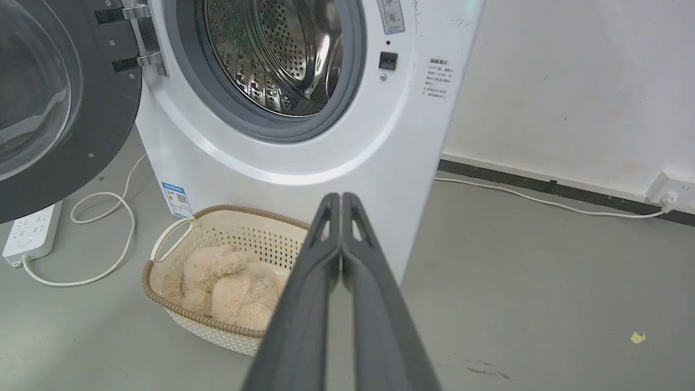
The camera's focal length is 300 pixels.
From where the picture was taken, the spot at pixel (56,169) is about 0.446 meters away.
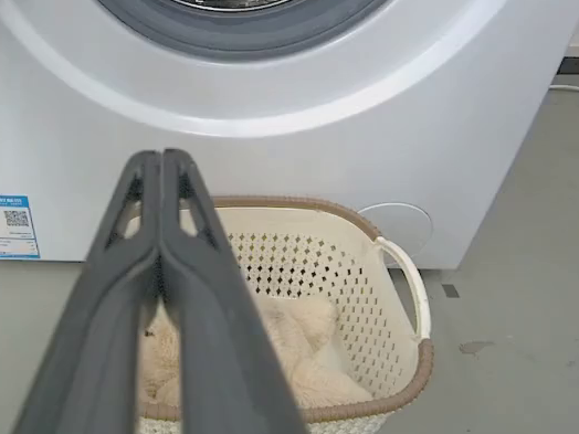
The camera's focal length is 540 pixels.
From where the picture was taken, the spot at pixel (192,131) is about 0.541 meters away.
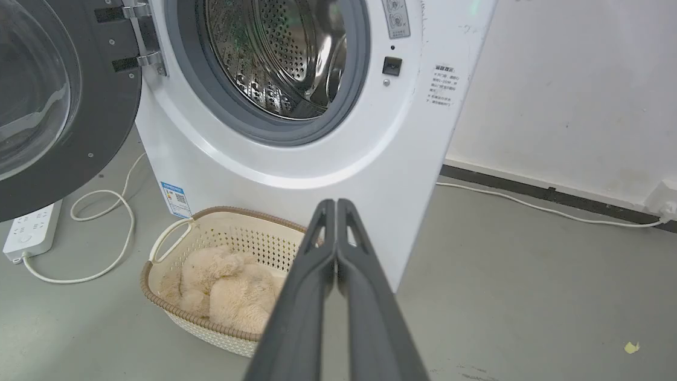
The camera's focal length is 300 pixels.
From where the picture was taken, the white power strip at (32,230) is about 0.694 meters away.
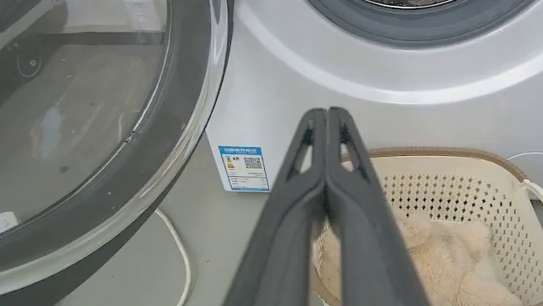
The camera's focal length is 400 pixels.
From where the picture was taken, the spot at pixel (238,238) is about 0.693 meters away.
